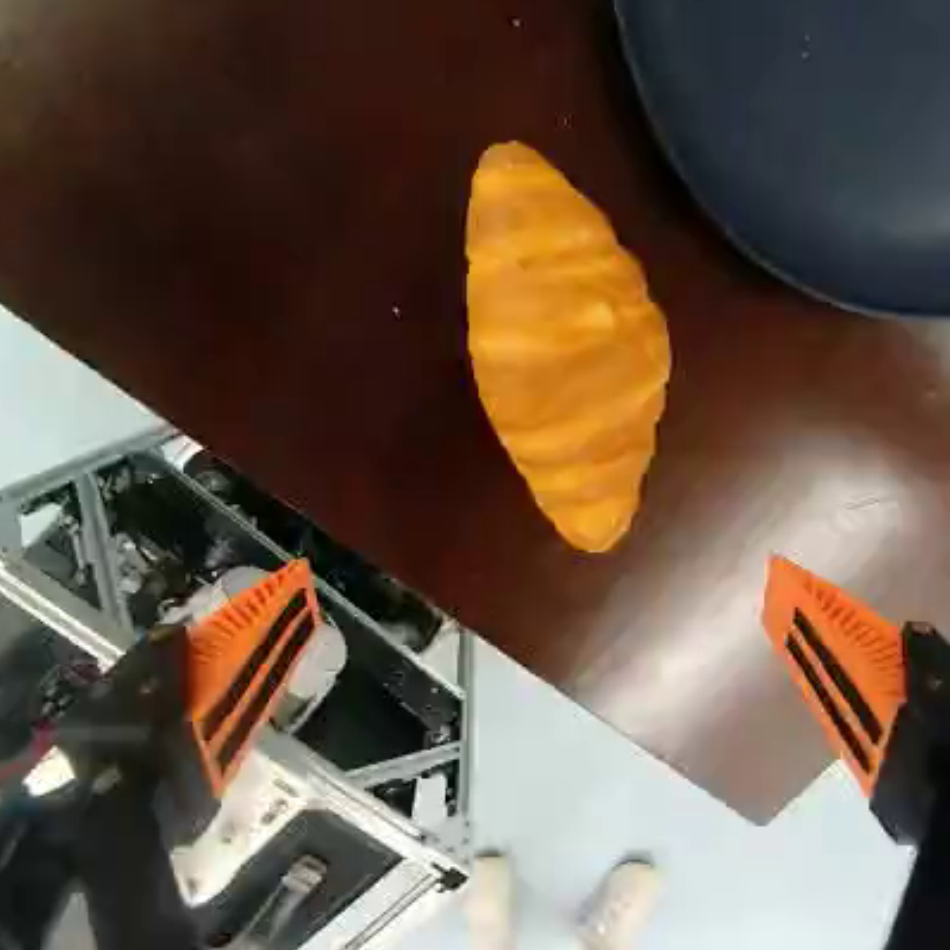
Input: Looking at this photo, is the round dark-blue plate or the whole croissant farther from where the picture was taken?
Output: the round dark-blue plate
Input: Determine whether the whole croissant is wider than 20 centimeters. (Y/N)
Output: N
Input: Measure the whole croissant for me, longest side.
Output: 13.2 centimeters
